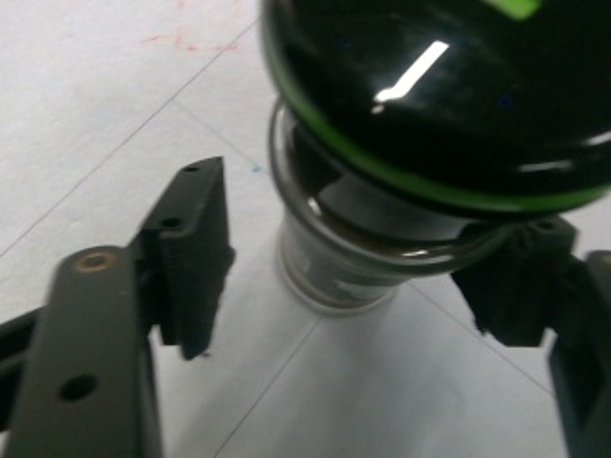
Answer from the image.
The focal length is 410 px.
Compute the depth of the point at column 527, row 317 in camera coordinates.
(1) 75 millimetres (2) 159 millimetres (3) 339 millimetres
1
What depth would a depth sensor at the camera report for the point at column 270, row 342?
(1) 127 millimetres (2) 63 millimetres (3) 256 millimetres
1
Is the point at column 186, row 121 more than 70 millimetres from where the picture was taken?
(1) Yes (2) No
1
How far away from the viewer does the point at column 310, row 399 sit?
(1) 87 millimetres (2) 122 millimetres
2
